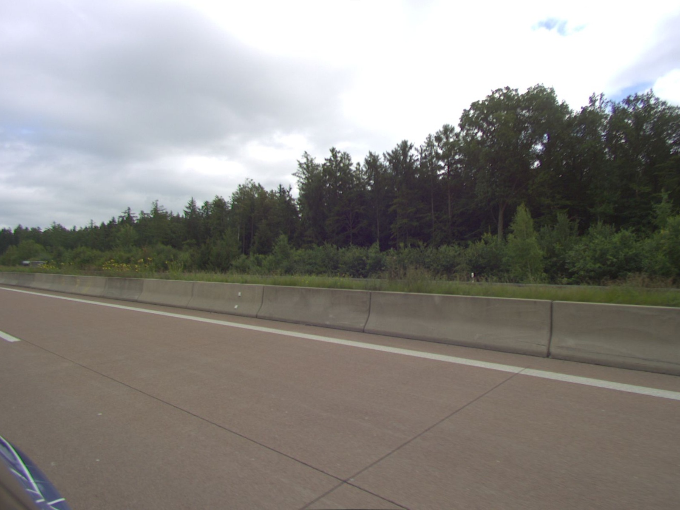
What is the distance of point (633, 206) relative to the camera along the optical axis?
54.0 m

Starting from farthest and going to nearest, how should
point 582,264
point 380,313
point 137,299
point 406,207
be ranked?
1. point 406,207
2. point 582,264
3. point 137,299
4. point 380,313

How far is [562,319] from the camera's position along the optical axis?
6.14 metres

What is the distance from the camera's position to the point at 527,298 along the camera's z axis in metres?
6.52

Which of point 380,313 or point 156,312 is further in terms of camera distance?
point 156,312

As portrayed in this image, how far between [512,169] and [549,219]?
8.31 meters

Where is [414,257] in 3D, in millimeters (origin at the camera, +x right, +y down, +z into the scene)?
(8853, 295, 49529)

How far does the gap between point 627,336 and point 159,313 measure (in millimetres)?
11351

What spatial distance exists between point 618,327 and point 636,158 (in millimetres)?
62515

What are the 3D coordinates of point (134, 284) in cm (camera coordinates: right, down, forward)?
(-764, 108, 1615)

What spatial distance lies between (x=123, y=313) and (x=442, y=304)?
31.9ft

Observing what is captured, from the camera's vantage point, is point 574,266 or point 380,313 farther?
point 574,266

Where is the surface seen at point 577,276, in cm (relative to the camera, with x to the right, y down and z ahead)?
(2135, 188, 3709)

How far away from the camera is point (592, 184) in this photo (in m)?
54.2

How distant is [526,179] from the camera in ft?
220

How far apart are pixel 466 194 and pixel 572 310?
71847 mm

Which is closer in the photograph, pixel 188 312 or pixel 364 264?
pixel 188 312

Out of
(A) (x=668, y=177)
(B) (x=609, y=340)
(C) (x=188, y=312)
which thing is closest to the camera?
(B) (x=609, y=340)

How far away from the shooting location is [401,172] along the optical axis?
79409mm

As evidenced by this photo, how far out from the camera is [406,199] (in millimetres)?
77881

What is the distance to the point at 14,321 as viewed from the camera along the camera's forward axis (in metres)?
11.3

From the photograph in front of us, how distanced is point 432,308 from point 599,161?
2306 inches

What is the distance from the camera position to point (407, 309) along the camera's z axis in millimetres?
7983
